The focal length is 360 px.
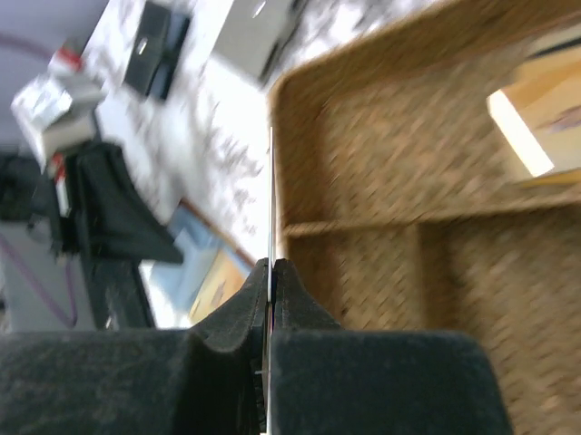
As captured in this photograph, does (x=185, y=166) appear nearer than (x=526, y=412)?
No

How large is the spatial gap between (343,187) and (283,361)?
9.51 inches

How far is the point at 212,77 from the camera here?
367 millimetres

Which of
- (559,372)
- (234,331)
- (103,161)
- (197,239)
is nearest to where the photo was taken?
(234,331)

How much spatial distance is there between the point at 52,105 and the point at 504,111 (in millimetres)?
302

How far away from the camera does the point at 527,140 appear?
0.634 ft

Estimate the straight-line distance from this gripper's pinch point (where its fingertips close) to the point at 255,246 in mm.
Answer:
178

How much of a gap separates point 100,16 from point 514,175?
26.12 inches

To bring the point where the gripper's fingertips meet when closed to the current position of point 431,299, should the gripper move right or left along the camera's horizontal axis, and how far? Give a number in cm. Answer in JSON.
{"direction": "right", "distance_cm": 8.0}

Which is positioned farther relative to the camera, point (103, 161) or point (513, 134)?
point (103, 161)

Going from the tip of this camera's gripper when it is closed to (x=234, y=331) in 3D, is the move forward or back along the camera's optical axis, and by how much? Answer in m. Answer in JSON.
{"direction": "back", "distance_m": 0.073}

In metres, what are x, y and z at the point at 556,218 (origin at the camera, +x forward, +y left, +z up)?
(0.188, -0.140, 0.001)

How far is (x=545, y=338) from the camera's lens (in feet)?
0.623

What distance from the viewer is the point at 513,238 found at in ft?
0.655

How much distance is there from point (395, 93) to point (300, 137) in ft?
0.234

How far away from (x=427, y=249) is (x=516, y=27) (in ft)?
0.424

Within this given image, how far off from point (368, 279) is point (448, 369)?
22.9 cm

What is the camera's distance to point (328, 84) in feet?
0.792

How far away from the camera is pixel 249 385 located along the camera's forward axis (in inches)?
2.24

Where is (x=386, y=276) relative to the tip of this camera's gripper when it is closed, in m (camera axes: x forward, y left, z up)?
(0.097, -0.070, -0.020)

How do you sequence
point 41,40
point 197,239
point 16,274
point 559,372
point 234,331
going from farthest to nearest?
point 16,274 > point 41,40 > point 197,239 > point 559,372 > point 234,331

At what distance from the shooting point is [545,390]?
18.9 cm

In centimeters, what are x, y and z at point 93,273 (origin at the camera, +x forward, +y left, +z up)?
(51.9, 29.3, -7.8)

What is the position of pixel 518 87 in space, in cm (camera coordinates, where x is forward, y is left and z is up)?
(19.6, -12.6, 7.4)

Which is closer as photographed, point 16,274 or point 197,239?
point 197,239

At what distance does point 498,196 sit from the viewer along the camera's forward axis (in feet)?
0.670

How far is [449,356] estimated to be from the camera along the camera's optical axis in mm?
32
